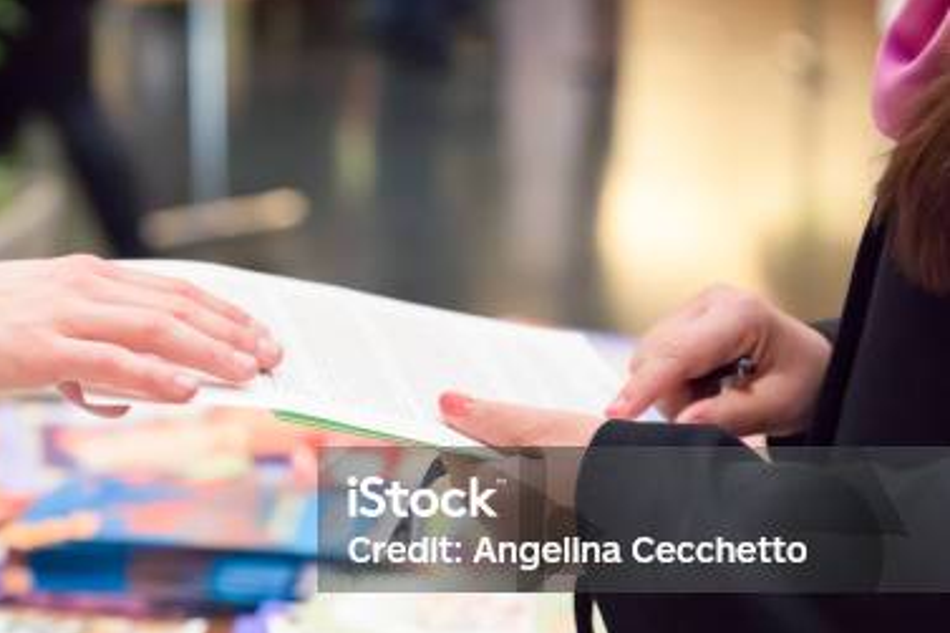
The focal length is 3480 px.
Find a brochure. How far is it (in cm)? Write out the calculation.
Location: (391, 356)
Edges: (134, 266), (613, 392)
Size in pixels = sqrt((613 - 134)^2 + (392 - 266)^2) = 495 px
Physical size: about 28.1 cm
Depth = focal length * physical size / size in pixels = 3480 * 28.1 / 495 = 197.6 cm
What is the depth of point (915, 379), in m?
1.844
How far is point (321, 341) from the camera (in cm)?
194.8
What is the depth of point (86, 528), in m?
2.437
